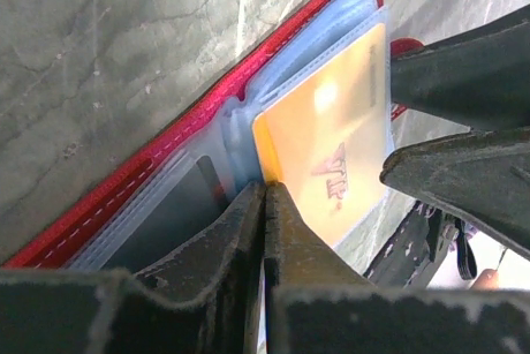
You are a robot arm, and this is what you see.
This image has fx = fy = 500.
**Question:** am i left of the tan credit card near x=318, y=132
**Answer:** yes

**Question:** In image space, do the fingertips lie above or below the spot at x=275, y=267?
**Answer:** The fingertips appear above the spot at x=275, y=267 in the image.

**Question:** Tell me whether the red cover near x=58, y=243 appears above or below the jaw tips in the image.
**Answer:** The red cover near x=58, y=243 appears below the jaw tips in the image.

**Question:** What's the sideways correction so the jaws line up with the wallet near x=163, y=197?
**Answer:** To be in line with the wallet near x=163, y=197, the fingertips should slide 0.022m to the left.

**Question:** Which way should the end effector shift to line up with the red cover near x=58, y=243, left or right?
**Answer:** With the gripper as reference, the red cover near x=58, y=243 sits to the left.

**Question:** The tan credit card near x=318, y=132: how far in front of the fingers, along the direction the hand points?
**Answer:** In the pointing direction, the distance still to close between the jaws and the tan credit card near x=318, y=132 is 0.014m.

